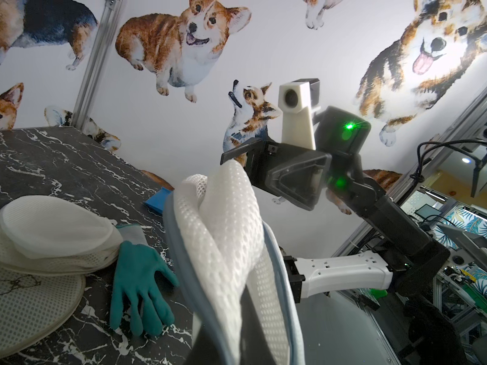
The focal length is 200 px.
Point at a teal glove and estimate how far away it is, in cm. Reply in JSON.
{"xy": [140, 261], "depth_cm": 41.5}
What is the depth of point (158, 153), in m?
0.75
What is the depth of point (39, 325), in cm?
26.6
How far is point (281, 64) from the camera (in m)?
0.62
